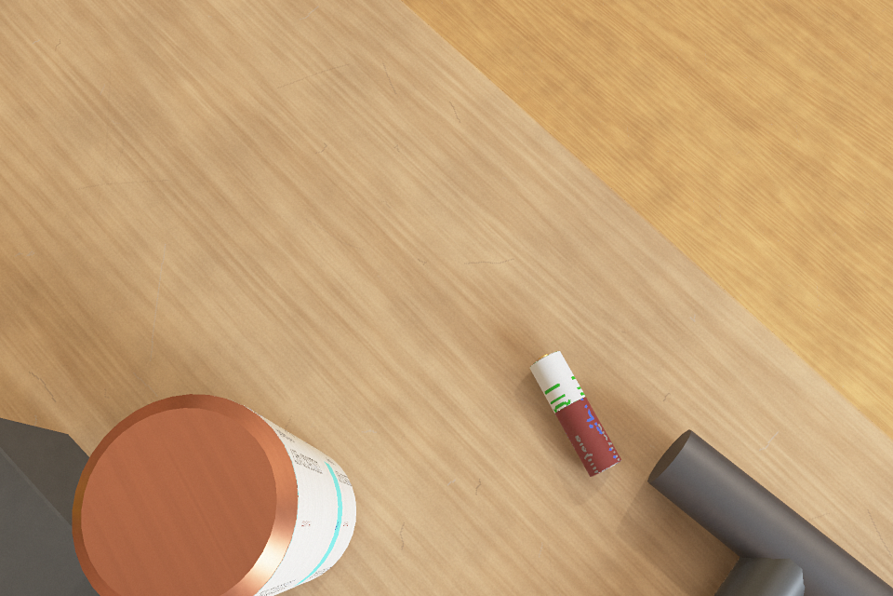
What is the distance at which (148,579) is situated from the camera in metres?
0.172

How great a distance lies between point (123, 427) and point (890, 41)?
160.8cm

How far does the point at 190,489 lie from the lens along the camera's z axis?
0.583ft

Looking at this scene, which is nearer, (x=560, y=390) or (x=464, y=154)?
(x=560, y=390)

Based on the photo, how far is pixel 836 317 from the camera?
4.151ft

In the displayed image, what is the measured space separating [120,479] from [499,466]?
167 mm

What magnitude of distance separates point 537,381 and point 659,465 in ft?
0.191

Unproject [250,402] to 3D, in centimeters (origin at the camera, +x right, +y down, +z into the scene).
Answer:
(-8.1, 4.3, 31.8)

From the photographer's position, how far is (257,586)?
175mm

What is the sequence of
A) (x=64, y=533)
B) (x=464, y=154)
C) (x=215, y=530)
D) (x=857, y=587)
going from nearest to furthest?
(x=215, y=530)
(x=64, y=533)
(x=857, y=587)
(x=464, y=154)

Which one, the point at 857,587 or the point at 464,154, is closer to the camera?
the point at 857,587

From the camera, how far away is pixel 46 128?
1.160 ft

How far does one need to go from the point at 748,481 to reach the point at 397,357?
0.477 feet

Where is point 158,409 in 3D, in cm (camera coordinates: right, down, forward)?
(-6.9, 2.7, 18.4)

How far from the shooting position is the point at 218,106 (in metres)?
0.357

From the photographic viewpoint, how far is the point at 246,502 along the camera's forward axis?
6.96 inches

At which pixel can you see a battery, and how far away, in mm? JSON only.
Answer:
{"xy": [575, 413], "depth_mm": 303}

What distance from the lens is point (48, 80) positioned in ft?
1.184
